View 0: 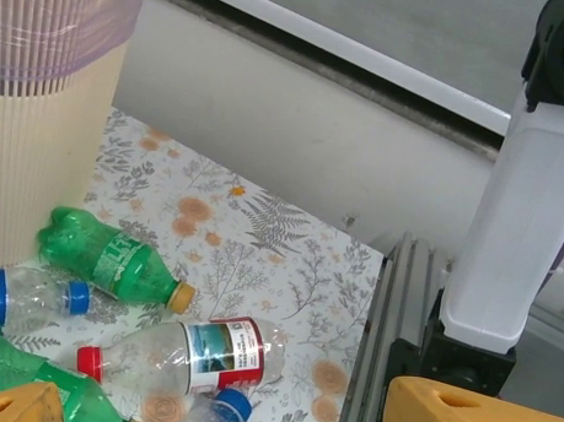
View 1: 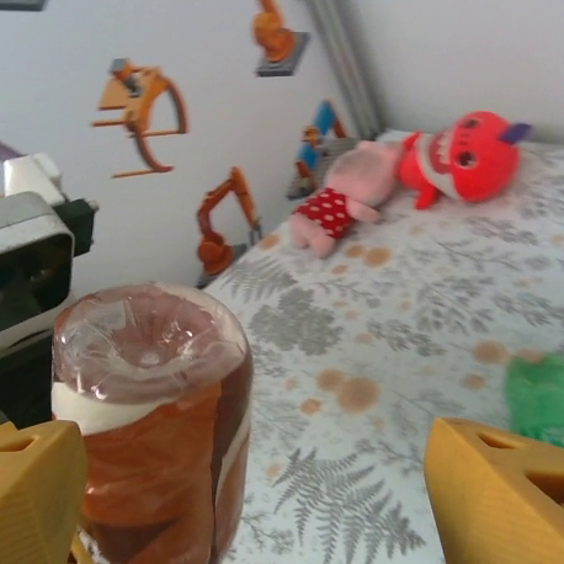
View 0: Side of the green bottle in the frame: left.
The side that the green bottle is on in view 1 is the right.
